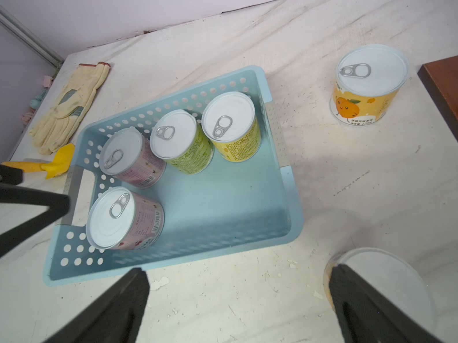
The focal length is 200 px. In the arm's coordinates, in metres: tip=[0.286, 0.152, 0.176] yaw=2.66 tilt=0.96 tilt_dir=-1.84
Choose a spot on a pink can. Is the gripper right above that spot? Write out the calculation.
Pink can: pixel (111, 219)
Going straight down, the gripper lands at: (276, 273)
Error right in the image ≈ -0.201 m
Error up in the image ≈ 0.055 m
Image right, in the arm's axes = (cos(yaw), sin(yaw)) = (cos(2.66), sin(2.66)) = (-0.886, 0.463)
Image up, in the arm's axes = (-sin(yaw), cos(yaw)) = (-0.463, -0.886)
Move = error right × image right + error up × image up = -0.201 × (-0.886, 0.463) + 0.055 × (-0.463, -0.886) = (0.153, -0.142) m
New position = tip + move = (0.286, 0.152) + (0.153, -0.142) = (0.439, 0.010) m
Length of the move = √(0.153² + (-0.142)²) = 0.209 m
Lined up (within 0.02 m)? 0.209 ≥ 0.02, so no
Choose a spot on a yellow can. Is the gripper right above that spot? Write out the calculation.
Yellow can: pixel (229, 120)
Going straight down, the gripper lands at: (276, 273)
Error right in the image ≈ -0.042 m
Error up in the image ≈ 0.170 m
Image right, in the arm's axes = (cos(yaw), sin(yaw)) = (cos(2.66), sin(2.66)) = (-0.886, 0.463)
Image up, in the arm's axes = (-sin(yaw), cos(yaw)) = (-0.463, -0.886)
Move = error right × image right + error up × image up = -0.042 × (-0.886, 0.463) + 0.170 × (-0.463, -0.886) = (-0.041, -0.170) m
New position = tip + move = (0.286, 0.152) + (-0.041, -0.170) = (0.245, -0.018) m
Length of the move = √((-0.041)² + (-0.170)²) = 0.175 m
Lined up (within 0.02 m)? 0.175 ≥ 0.02, so no
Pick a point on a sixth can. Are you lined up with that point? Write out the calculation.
Sixth can: pixel (389, 272)
Going straight down, the gripper lands at: (276, 273)
Error right in the image ≈ 0.093 m
Error up in the image ≈ 0.003 m
Image right, in the arm's axes = (cos(yaw), sin(yaw)) = (cos(2.66), sin(2.66)) = (-0.886, 0.463)
Image up, in the arm's axes = (-sin(yaw), cos(yaw)) = (-0.463, -0.886)
Move = error right × image right + error up × image up = 0.093 × (-0.886, 0.463) + 0.003 × (-0.463, -0.886) = (-0.084, 0.040) m
New position = tip + move = (0.286, 0.152) + (-0.084, 0.040) = (0.202, 0.192) m
Length of the move = √((-0.084)² + 0.040²) = 0.093 m
Lined up (within 0.02 m)? 0.093 ≥ 0.02, so no
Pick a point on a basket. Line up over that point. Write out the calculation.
Basket: pixel (203, 254)
Going straight down, the gripper lands at: (276, 273)
Error right in the image ≈ -0.056 m
Error up in the image ≈ 0.015 m
Image right, in the arm's axes = (cos(yaw), sin(yaw)) = (cos(2.66), sin(2.66)) = (-0.886, 0.463)
Image up, in the arm's axes = (-sin(yaw), cos(yaw)) = (-0.463, -0.886)
Move = error right × image right + error up × image up = -0.056 × (-0.886, 0.463) + 0.015 × (-0.463, -0.886) = (0.043, -0.039) m
New position = tip + move = (0.286, 0.152) + (0.043, -0.039) = (0.329, 0.113) m
Length of the move = √(0.043² + (-0.039)²) = 0.058 m
Already lined up (within 0.02 m)? 0.058 ≥ 0.02, so no
